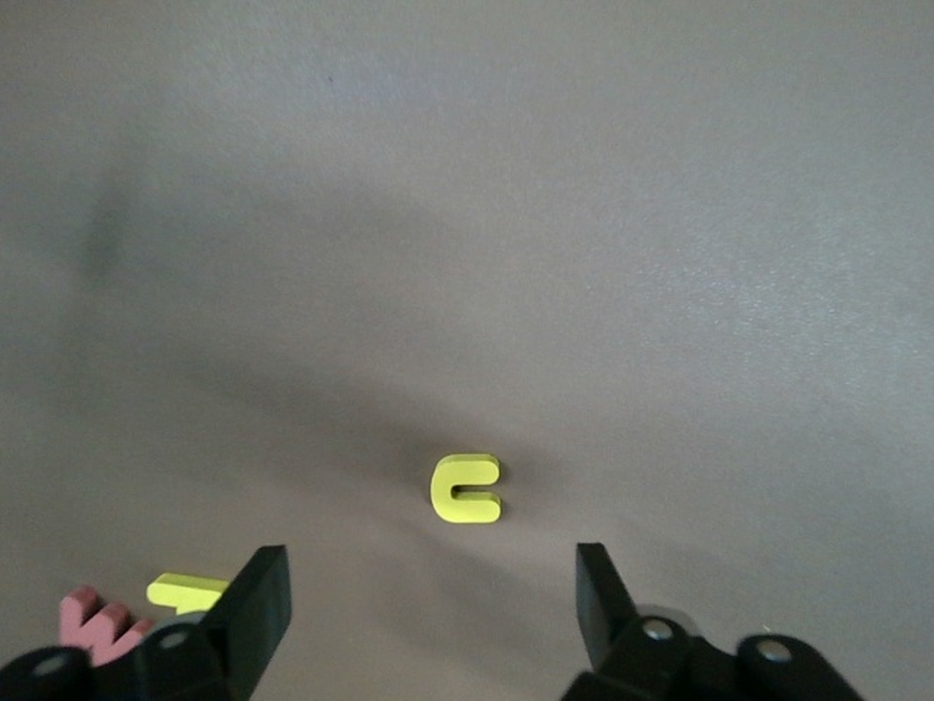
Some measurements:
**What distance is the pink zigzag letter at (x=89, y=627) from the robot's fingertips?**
~15.6 centimetres

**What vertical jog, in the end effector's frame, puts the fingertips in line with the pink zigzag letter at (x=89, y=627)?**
5.4 centimetres down

